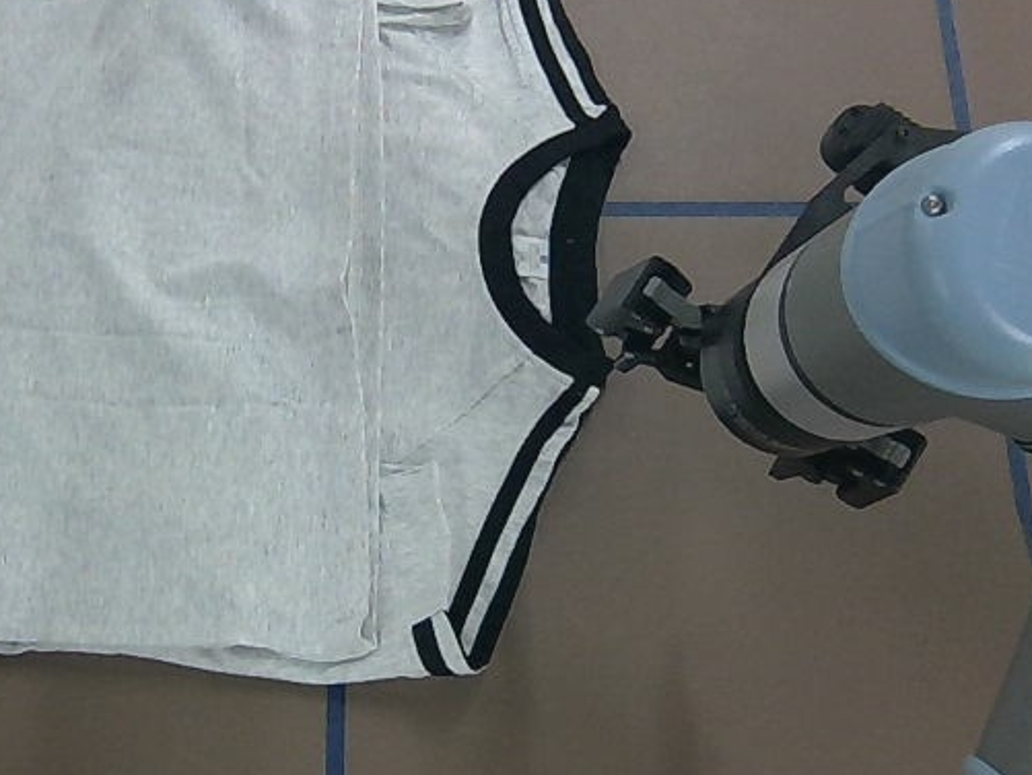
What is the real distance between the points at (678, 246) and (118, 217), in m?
0.347
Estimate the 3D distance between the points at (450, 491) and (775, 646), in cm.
20.1
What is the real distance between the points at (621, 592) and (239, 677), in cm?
22.0
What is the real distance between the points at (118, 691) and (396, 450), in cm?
20.6
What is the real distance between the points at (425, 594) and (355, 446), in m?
0.096
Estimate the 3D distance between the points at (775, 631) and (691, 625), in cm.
4.7
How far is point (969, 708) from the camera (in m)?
0.793
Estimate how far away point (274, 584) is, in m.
0.796
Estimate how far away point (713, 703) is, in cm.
79.5
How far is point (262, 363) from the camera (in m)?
0.854
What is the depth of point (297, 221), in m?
0.886
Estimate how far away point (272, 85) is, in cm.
92.5
